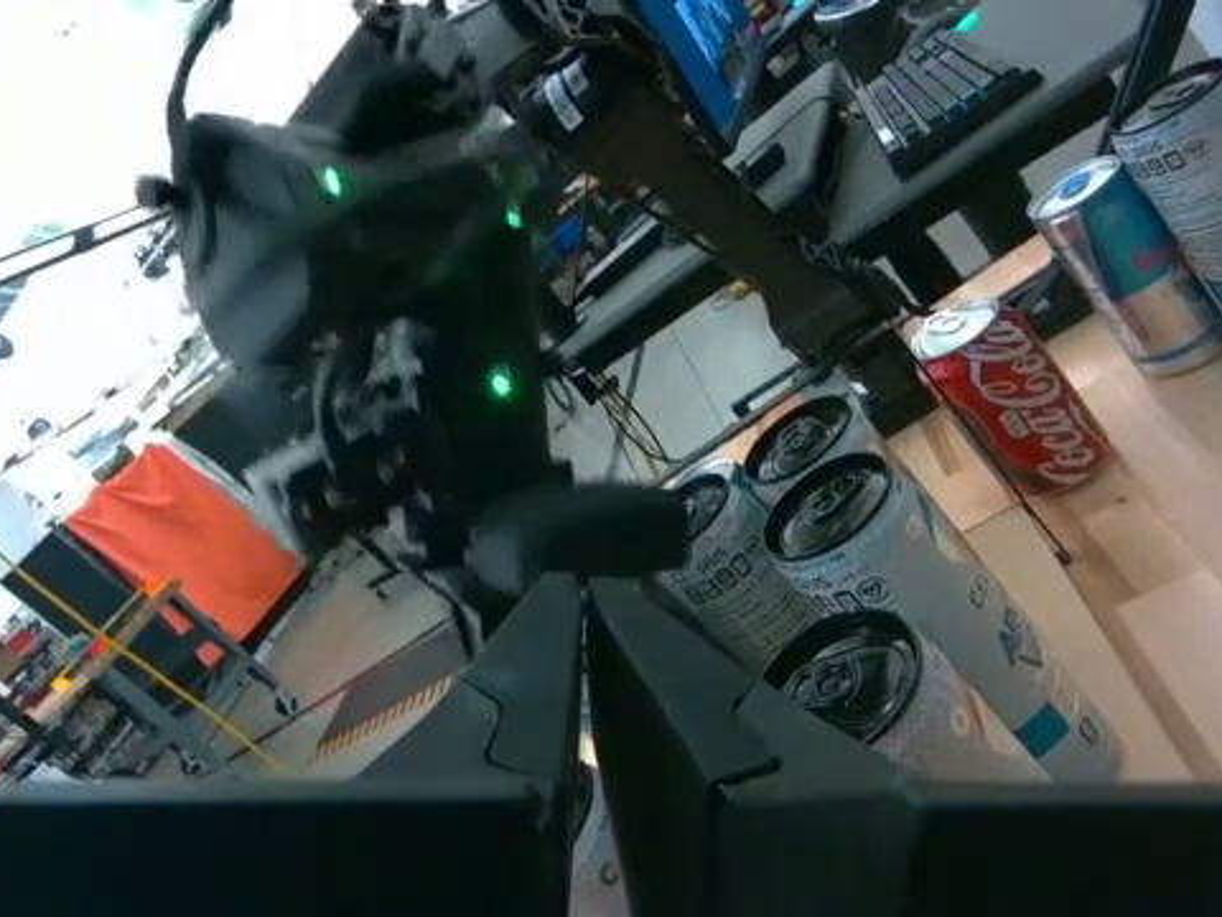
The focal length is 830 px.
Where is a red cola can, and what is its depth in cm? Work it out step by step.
Position in the image: (1004, 385)
Endpoints: (949, 309), (1072, 485)
Apparent size = √((1072 − 949)² + (485 − 309)²) = 215 px
Real size ≈ 12.8 cm
Distance from the camera = focal length × real size ÷ apparent size = 830 × 12.8 ÷ 215 = 49.4 cm
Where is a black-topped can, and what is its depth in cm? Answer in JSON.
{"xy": [869, 551], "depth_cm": 28.3}
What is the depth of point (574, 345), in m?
1.22
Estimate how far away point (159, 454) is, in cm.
517.3
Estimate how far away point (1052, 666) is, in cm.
30.9
